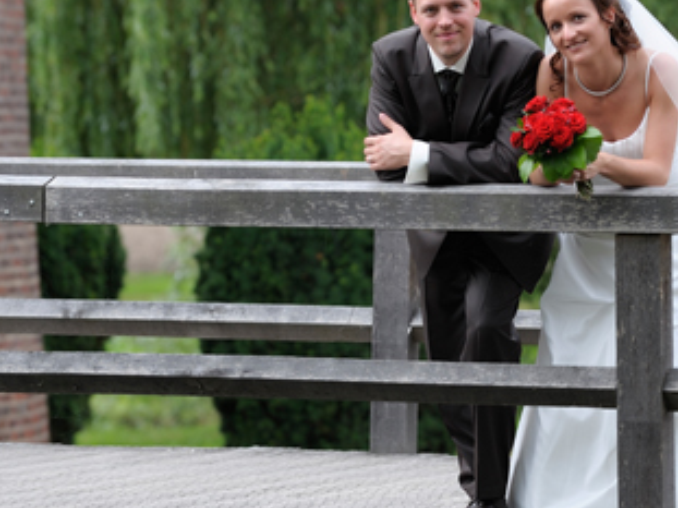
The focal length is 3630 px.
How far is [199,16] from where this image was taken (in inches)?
1088

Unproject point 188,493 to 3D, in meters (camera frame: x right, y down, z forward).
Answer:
(-0.46, 0.73, 11.15)

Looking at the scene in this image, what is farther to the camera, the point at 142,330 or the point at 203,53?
the point at 203,53

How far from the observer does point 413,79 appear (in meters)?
10.3

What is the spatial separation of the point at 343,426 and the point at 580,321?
31.6 ft

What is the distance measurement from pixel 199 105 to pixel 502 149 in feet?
58.8

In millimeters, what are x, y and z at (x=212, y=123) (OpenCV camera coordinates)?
(-976, -1010, 28093)

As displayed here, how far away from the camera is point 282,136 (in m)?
22.1

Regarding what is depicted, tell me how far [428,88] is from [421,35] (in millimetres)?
211

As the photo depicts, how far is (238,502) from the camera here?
1079cm

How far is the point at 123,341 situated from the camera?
124 ft

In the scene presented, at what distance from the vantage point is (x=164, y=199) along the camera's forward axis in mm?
9380

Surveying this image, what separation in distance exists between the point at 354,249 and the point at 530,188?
1126 centimetres

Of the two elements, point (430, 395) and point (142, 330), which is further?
point (142, 330)

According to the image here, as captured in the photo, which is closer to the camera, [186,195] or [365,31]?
[186,195]

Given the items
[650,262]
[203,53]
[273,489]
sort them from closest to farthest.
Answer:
[650,262]
[273,489]
[203,53]

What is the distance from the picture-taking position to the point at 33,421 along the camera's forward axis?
1061 inches

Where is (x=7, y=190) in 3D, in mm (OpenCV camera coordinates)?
(-864, -165, 9503)

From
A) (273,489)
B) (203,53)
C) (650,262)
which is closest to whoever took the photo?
(650,262)

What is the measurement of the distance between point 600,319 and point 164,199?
1.51 meters

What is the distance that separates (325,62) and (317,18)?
0.34 meters

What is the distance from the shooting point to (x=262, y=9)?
93.0 ft

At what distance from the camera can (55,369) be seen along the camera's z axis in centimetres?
956
